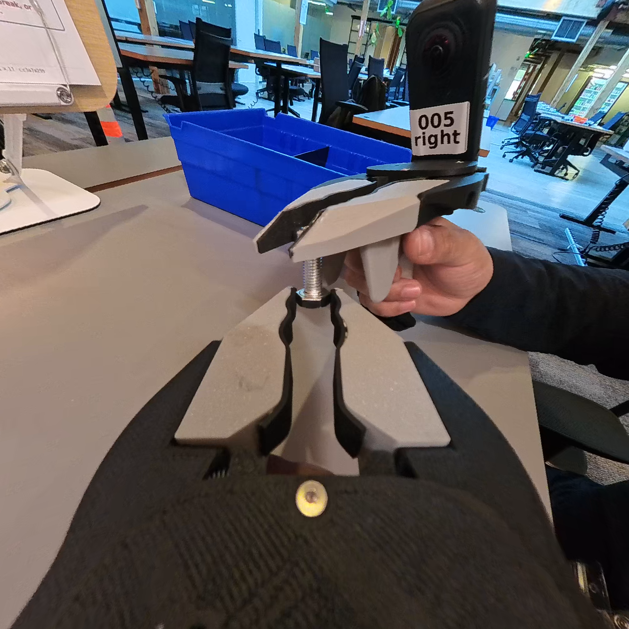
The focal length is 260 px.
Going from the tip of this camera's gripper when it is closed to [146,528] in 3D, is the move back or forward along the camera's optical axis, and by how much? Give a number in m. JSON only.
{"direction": "back", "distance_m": 0.107}

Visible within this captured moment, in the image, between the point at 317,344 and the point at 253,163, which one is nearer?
the point at 317,344

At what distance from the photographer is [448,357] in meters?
0.250

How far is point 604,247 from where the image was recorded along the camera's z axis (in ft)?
7.142

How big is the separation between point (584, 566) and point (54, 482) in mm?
388

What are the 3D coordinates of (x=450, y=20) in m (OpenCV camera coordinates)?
(0.072, -0.155, 0.139)

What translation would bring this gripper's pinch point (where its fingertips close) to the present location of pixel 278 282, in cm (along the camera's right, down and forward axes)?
(-4.0, -2.1, 14.1)

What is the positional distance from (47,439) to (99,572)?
173mm

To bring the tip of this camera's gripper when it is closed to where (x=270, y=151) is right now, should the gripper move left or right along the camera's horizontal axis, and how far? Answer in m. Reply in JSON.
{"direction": "left", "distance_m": 0.048}

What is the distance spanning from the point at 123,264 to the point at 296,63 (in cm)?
493.4

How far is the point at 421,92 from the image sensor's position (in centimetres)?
17.0

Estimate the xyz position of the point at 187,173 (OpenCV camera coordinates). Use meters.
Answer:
(-0.182, -0.203, 0.379)

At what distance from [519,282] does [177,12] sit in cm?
726.8

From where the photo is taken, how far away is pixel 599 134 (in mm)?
4106

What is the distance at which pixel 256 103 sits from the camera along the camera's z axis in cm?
458.7

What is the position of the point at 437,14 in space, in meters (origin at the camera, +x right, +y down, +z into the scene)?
(0.066, -0.160, 0.141)

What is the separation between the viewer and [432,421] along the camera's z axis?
0.068 meters

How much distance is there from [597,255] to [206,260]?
135.19 inches

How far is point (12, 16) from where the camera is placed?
225 mm

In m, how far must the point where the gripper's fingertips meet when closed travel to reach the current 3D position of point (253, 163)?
0.240

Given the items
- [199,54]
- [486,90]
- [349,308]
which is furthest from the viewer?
[199,54]

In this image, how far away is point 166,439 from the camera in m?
0.064

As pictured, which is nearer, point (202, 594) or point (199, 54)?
point (202, 594)

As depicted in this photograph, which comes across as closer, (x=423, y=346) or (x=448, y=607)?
(x=448, y=607)

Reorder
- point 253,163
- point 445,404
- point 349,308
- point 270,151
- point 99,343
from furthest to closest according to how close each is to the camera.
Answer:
1. point 253,163
2. point 270,151
3. point 99,343
4. point 349,308
5. point 445,404

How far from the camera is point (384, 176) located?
17.4 cm

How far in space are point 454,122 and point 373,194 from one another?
0.324 feet
